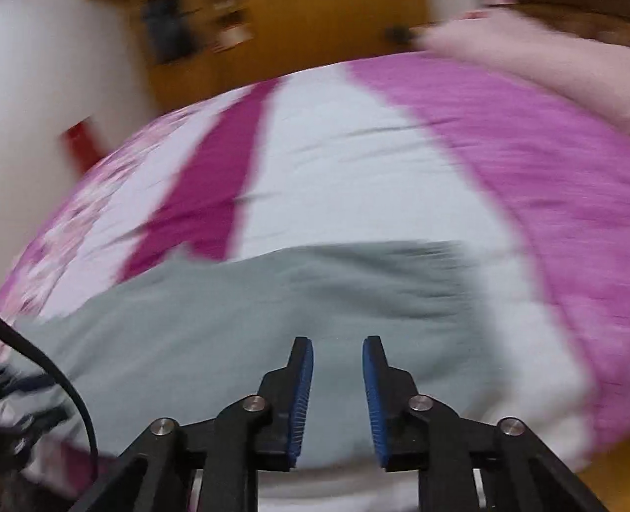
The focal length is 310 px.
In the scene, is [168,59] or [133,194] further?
[168,59]

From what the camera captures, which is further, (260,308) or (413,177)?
(413,177)

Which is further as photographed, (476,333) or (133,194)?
(133,194)

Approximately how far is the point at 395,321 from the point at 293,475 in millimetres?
129

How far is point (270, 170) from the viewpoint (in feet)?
1.473

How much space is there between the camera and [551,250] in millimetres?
218

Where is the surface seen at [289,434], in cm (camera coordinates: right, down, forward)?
(-0.7, 4.6, 6.9)

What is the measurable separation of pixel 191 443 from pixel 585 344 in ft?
0.808

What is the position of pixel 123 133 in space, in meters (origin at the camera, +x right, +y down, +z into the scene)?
(-1.946, -1.236, 2.462)

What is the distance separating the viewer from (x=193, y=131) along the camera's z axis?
81.2 cm

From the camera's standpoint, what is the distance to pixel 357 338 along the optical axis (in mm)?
210

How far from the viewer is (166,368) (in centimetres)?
22.1

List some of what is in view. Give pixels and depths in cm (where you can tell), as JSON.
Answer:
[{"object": "black cable", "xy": [41, 360]}, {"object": "pants", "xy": [249, 321], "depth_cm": 24.1}]

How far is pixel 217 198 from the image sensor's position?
42.5 cm

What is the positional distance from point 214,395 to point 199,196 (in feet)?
1.108

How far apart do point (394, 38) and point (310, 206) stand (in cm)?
273.2

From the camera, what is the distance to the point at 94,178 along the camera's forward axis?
2.678 ft

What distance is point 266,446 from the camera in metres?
0.065
